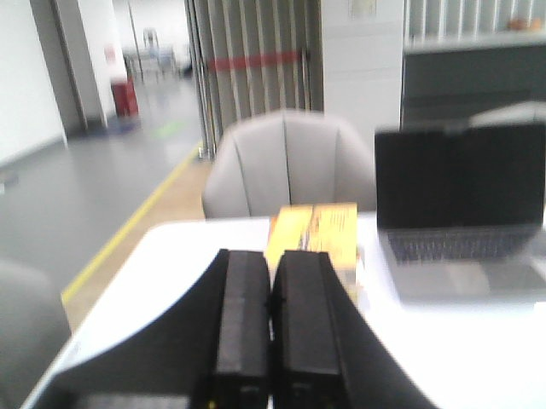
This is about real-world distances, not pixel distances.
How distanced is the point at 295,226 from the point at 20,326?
0.484m

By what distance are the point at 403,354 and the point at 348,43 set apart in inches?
115.92

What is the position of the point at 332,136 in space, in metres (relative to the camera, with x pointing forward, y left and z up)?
(1.147, -0.161, 0.134)

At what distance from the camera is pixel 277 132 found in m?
1.177

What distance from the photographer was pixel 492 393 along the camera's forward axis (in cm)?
47.3

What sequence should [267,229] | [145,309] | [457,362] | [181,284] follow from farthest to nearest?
[267,229], [181,284], [145,309], [457,362]

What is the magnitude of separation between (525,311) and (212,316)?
0.642m

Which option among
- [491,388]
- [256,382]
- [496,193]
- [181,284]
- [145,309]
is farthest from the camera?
[496,193]

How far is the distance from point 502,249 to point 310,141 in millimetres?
575

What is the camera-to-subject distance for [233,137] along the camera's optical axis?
116.5 cm

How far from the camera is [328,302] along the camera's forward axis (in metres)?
0.091

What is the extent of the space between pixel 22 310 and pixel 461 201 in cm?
79.3

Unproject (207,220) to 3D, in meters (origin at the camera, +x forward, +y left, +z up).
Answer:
(1.088, 0.171, -0.090)

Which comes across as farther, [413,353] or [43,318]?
[43,318]

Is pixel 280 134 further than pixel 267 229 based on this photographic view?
Yes

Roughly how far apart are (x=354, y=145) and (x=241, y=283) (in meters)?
1.058

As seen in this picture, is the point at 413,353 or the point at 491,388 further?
the point at 413,353

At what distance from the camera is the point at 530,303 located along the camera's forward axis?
60.4cm

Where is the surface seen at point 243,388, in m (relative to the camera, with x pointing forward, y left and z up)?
(0.072, 0.005, -0.035)

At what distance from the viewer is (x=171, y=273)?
29.67 inches

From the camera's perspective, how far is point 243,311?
0.288 ft

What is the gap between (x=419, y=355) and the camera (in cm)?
53.3

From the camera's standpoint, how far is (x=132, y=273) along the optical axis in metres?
0.763
